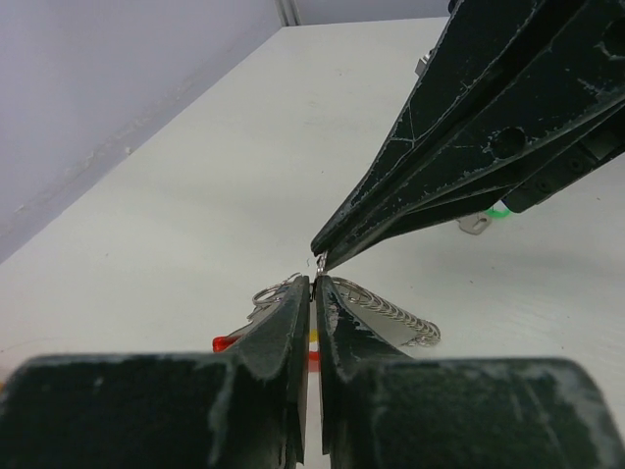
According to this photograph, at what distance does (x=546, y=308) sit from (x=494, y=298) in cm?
3.3

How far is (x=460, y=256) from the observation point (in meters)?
0.303

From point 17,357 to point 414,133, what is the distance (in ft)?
1.397

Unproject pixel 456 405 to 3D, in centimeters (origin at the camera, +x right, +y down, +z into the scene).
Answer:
(1.2, 1.4, 3.1)

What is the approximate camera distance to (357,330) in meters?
0.091

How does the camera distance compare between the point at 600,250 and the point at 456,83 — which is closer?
the point at 456,83

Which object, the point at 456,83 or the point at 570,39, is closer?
the point at 570,39

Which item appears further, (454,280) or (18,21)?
(18,21)

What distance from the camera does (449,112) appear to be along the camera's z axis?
109 millimetres

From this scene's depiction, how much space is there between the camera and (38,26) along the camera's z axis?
47.1 cm

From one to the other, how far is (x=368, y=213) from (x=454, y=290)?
0.181 m

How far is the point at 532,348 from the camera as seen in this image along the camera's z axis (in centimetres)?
24.2

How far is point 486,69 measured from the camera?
99mm

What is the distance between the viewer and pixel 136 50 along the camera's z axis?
57.9 cm

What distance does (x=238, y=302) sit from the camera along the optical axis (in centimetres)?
33.5

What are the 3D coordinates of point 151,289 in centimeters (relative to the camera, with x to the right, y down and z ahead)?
(-15.7, 5.4, 37.6)

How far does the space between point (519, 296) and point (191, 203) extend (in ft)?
1.163

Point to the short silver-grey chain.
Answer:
(391, 313)
